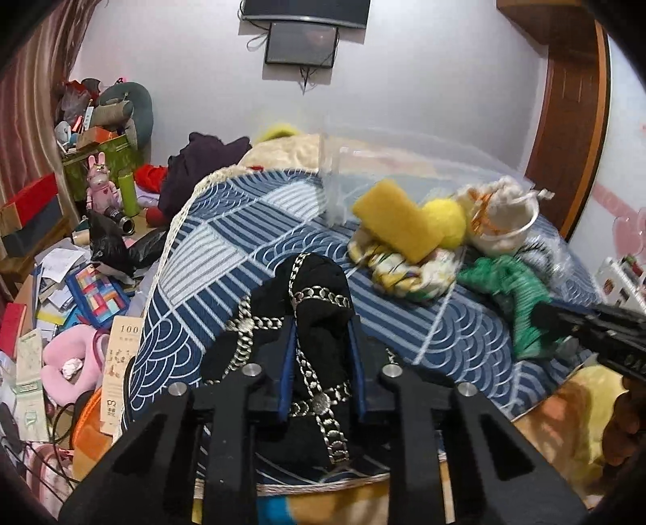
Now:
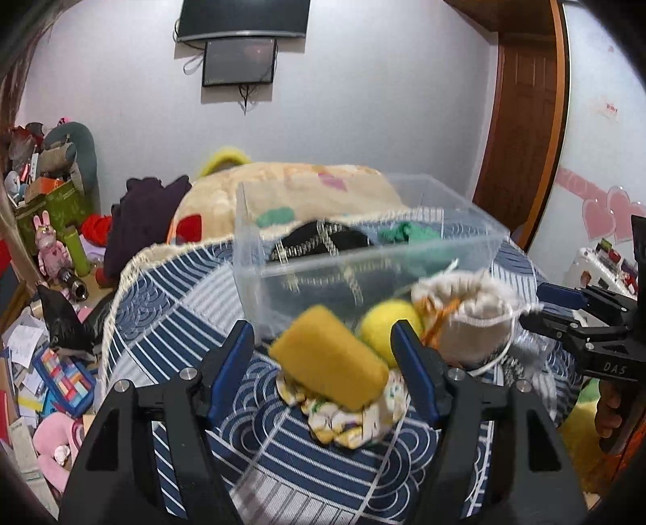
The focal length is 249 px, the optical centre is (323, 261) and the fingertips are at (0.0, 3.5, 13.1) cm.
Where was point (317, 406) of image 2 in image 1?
[384, 257]
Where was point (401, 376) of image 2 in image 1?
[449, 255]
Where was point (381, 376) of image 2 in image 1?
[438, 235]
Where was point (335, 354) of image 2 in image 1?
[404, 214]
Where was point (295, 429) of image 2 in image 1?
[360, 284]
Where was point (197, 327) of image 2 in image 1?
[275, 212]
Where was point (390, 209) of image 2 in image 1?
[439, 176]
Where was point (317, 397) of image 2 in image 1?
[385, 250]
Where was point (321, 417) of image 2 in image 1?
[388, 265]
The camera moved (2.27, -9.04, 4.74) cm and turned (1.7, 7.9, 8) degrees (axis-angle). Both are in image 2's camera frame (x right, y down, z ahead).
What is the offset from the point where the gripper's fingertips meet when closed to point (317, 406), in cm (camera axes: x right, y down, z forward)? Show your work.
In image 1: (384, 257)
Lens distortion: too large to triangulate
Depth by eye ≈ 13.3 cm
Right of the camera ≈ -0.4 cm
Down from the camera ≈ 8.8 cm
Offset = (right, down, depth) - fingertips = (-0.4, 8.8, 13.3) - (0.0, 3.5, 13.1) = (-0.4, 5.3, 0.2) cm
Would the fingertips close on that exact spot? no
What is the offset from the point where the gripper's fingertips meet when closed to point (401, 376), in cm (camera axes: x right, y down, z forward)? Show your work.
In image 1: (449, 255)
Lens distortion: too large to triangulate
Depth by eye ≈ 14.9 cm
Right of the camera ≈ 5.2 cm
Down from the camera ≈ 7.7 cm
Offset = (right, down, depth) - fingertips = (5.2, 7.7, 14.9) - (0.0, 3.5, 13.1) = (5.2, 4.2, 1.8) cm
Would the fingertips close on that exact spot? no
